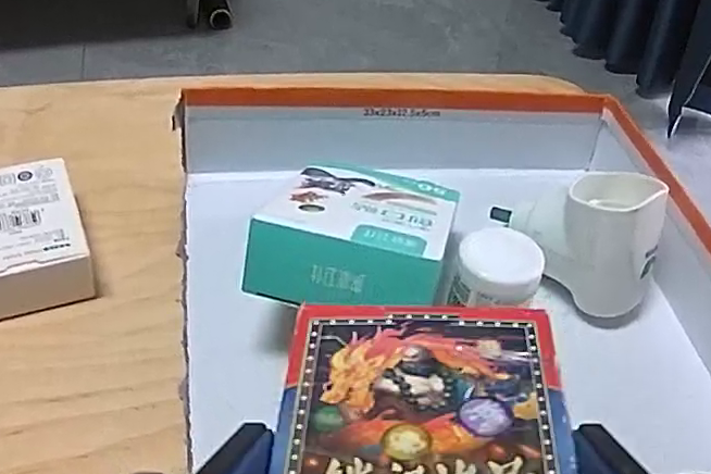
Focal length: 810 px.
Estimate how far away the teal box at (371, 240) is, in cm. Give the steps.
Real size ~ 7.2 cm
Opposite edges: (249, 225), (448, 251)
Apparent size = sqrt((448 - 249)**2 + (251 - 225)**2) = 201 px
Distance from the camera = focal length * real size / apparent size = 810 * 7.2 / 201 = 29.0 cm
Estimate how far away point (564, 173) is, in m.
0.450
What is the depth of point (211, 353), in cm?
31.6
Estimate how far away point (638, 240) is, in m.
0.334
